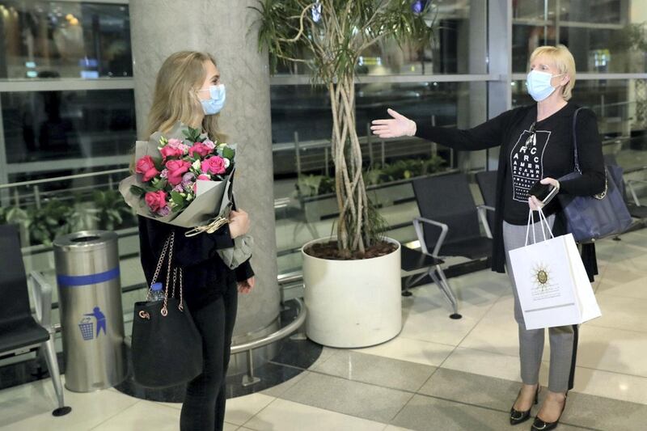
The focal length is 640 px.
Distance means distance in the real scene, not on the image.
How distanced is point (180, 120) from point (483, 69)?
530 centimetres

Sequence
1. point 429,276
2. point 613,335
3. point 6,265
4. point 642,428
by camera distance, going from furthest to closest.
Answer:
point 429,276 → point 613,335 → point 6,265 → point 642,428

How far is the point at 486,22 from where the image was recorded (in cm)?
687

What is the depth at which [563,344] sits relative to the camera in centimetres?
303

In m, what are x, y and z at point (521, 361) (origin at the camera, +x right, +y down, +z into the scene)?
(0.98, 0.72, 3.20)

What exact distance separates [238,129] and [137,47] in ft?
2.46

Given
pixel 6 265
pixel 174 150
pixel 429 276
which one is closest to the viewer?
pixel 174 150

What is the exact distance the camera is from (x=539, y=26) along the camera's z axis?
7707 mm

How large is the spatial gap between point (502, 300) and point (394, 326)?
1240mm

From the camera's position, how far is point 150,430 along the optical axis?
3.28 meters

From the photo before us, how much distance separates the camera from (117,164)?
5086 mm

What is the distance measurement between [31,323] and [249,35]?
6.76 feet

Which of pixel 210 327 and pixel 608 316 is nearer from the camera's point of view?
pixel 210 327

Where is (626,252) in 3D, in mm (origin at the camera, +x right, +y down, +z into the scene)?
(3089, 379, 6578)

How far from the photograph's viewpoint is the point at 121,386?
3822 millimetres

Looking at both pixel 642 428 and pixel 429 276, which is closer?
pixel 642 428

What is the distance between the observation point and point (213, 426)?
8.03 ft

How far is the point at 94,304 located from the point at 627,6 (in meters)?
8.70

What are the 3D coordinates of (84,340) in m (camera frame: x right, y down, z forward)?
(-1.39, 0.73, 3.76)

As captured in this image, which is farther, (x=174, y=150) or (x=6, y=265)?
(x=6, y=265)

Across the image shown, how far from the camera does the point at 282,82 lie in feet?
16.7

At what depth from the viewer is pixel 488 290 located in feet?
17.9

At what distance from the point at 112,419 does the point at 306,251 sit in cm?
170
